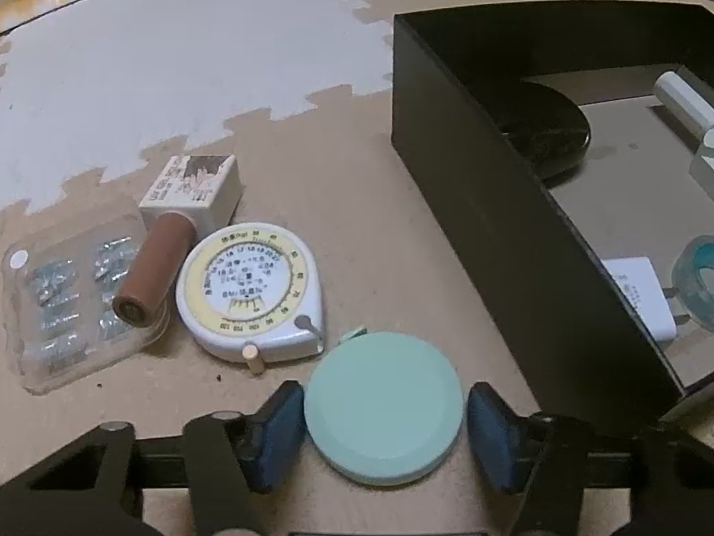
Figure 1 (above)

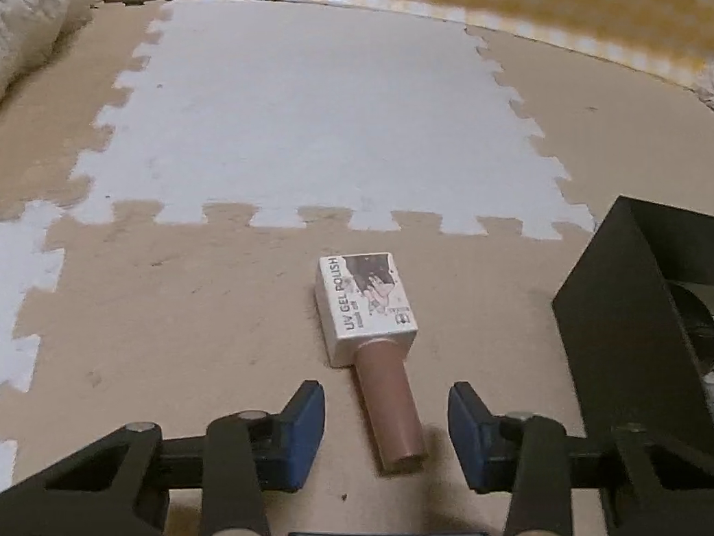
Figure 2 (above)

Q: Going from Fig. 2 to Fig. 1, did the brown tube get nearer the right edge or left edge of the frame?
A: Left edge.
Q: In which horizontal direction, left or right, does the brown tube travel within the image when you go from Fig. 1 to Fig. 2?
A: Right.
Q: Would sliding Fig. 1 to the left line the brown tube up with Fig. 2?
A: No.
